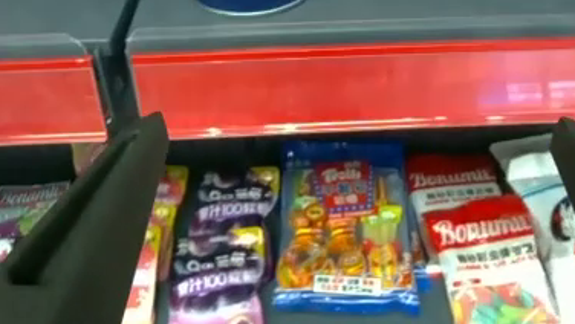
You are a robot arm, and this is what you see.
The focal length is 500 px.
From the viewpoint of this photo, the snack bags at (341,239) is 58.8cm away.
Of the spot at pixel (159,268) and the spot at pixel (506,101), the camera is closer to the spot at pixel (506,101).
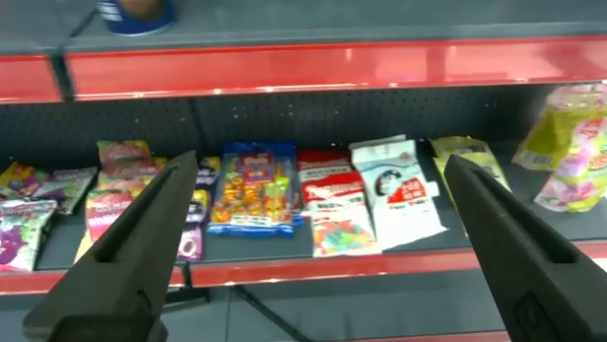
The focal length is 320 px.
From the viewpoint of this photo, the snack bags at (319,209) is 62.0cm away.
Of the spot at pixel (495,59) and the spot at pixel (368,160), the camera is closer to the spot at pixel (495,59).
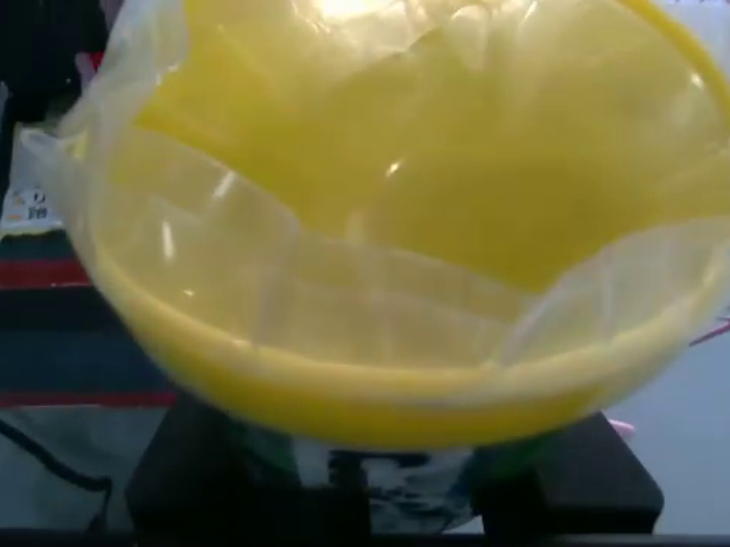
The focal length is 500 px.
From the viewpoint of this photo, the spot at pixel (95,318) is 98.7cm away.
